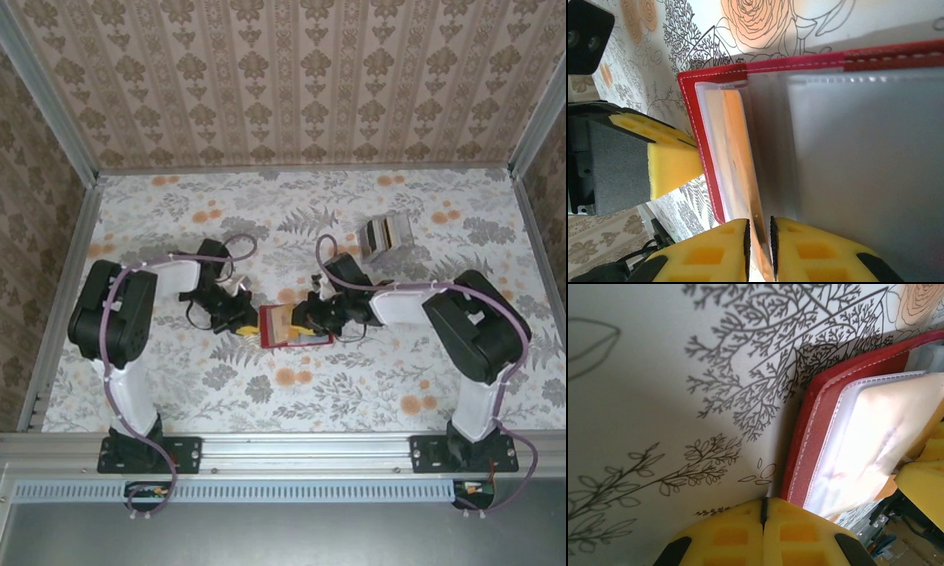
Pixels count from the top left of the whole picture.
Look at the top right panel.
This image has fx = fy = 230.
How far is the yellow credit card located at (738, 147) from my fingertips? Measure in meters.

0.035 m

